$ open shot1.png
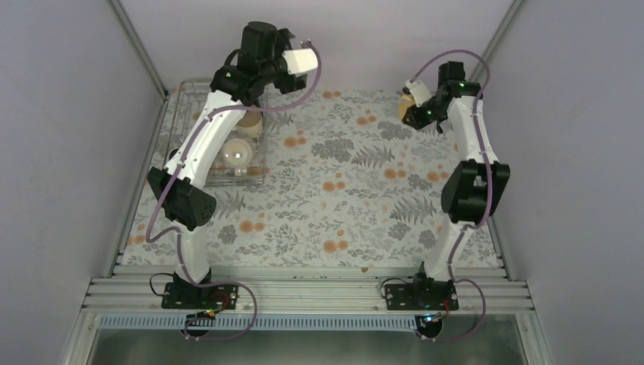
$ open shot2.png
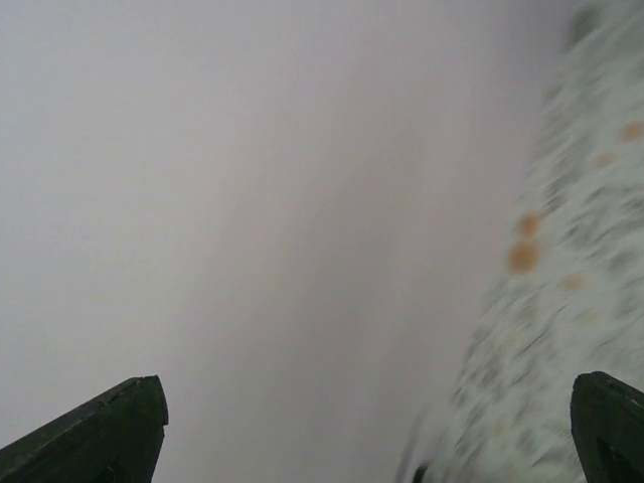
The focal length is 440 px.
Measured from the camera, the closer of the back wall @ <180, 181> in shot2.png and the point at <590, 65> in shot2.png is the back wall @ <180, 181> in shot2.png.
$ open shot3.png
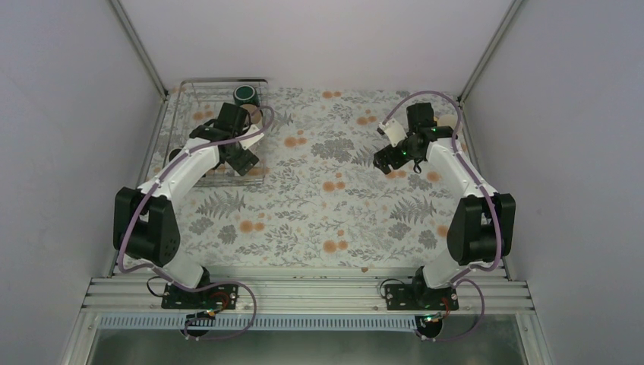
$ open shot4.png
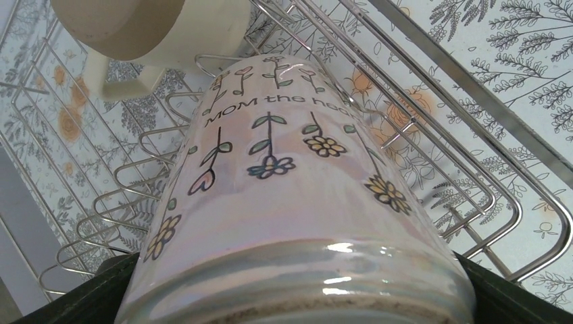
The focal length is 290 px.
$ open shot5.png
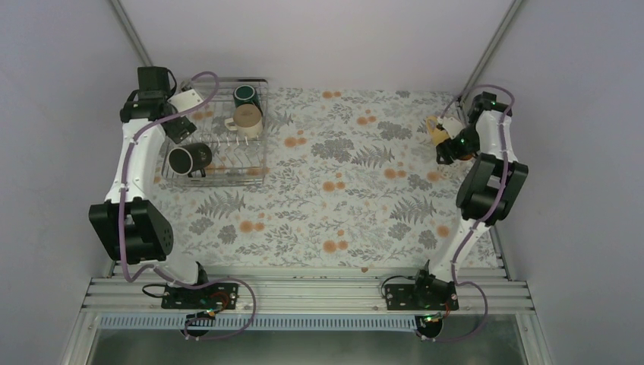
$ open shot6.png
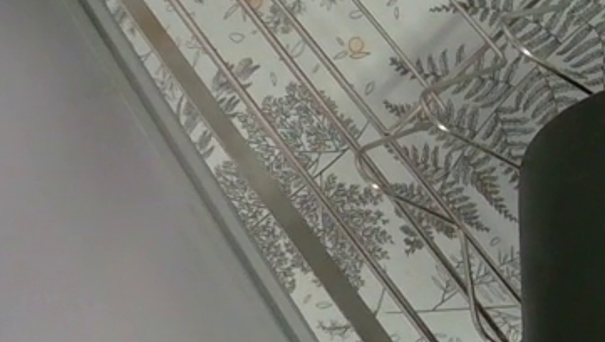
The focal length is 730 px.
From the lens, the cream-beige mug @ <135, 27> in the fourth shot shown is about 14.3 centimetres away.
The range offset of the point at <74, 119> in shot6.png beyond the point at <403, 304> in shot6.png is 9.2 centimetres.
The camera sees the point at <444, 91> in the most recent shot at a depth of 33.0 centimetres.
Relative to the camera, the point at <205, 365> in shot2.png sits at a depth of 35.9 centimetres.
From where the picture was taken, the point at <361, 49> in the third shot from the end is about 20.3 centimetres away.
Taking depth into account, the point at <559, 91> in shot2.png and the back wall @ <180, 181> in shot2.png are 45.8 centimetres apart.
